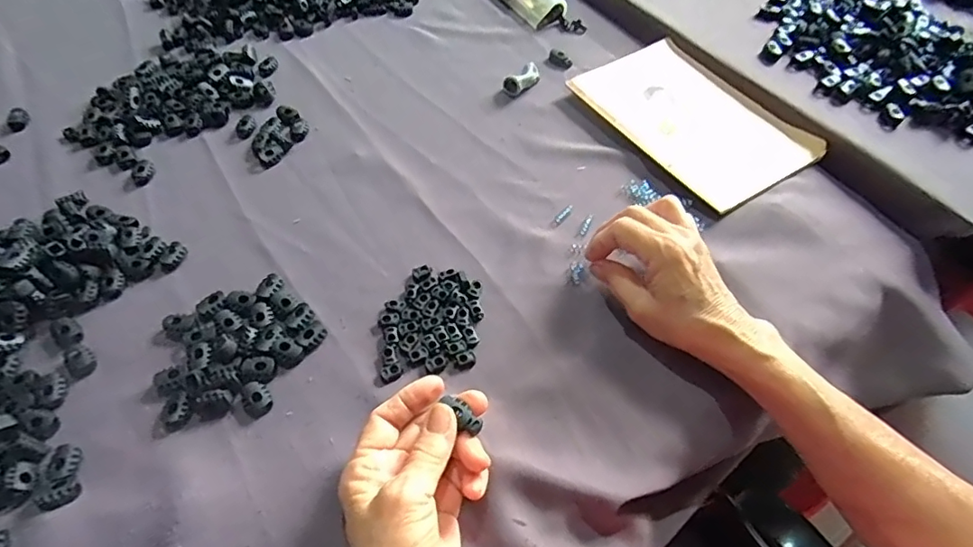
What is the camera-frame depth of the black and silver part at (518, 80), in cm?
54.7
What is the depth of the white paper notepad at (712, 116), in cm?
50.9
